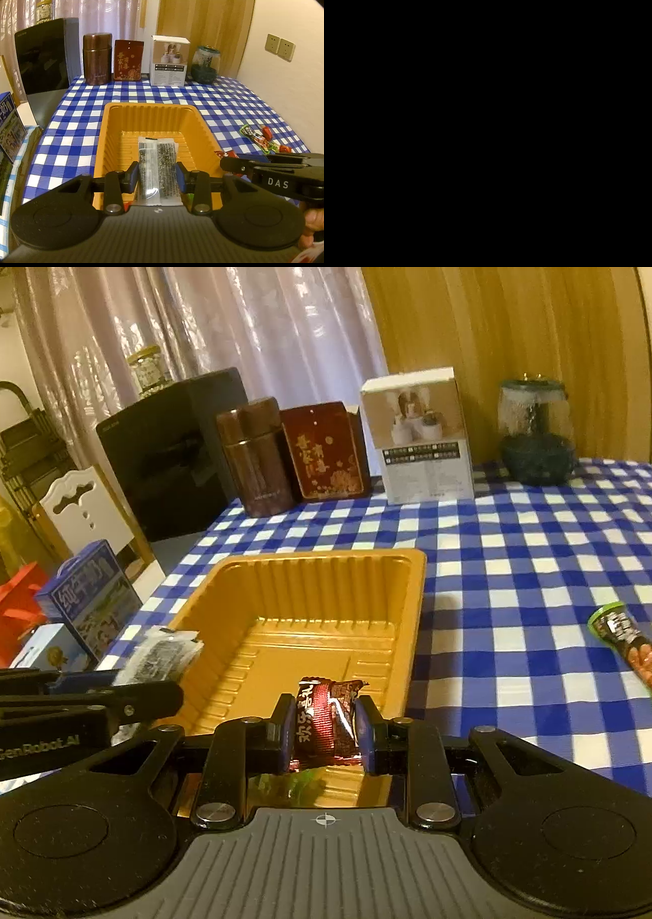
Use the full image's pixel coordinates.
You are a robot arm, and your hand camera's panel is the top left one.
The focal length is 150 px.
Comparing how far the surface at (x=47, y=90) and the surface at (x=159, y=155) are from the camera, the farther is the surface at (x=47, y=90).
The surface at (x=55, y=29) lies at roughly 18.4 inches from the camera.
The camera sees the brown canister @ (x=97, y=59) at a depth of 18.7 inches.
